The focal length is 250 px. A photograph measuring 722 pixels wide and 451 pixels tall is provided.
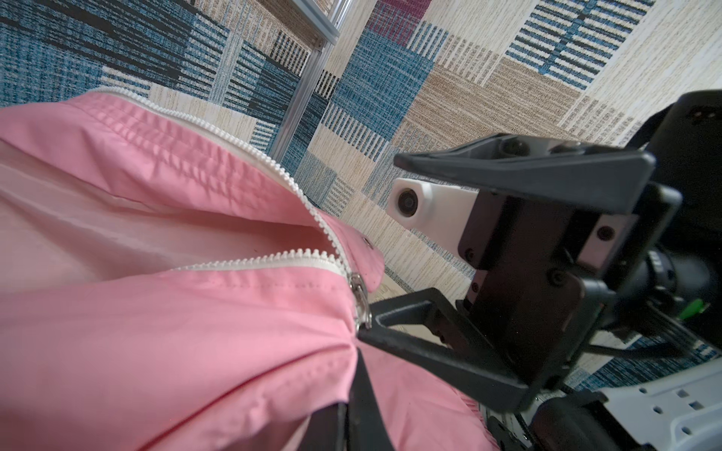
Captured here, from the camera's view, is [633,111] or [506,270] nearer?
[506,270]

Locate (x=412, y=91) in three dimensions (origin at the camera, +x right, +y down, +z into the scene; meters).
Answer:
(0.159, -0.285, 0.610)

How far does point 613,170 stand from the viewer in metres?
0.082

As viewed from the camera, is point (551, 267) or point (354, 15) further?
point (354, 15)

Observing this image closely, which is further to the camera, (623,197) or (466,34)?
(466,34)

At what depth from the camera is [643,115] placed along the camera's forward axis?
0.439 m

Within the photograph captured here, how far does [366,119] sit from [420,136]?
154 mm

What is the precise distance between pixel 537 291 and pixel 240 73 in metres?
0.668

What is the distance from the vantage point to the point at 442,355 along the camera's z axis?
0.113m

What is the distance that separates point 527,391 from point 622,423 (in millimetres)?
238

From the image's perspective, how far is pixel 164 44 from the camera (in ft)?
1.472

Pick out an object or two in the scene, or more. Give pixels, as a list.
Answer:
- zipper slider (361, 304)

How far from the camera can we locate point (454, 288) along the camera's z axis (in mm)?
603

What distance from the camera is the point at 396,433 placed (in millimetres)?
277

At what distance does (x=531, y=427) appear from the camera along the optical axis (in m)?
0.271

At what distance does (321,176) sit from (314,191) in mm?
49

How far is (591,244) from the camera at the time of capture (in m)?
0.104

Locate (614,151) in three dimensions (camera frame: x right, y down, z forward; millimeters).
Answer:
(89, -21, 84)
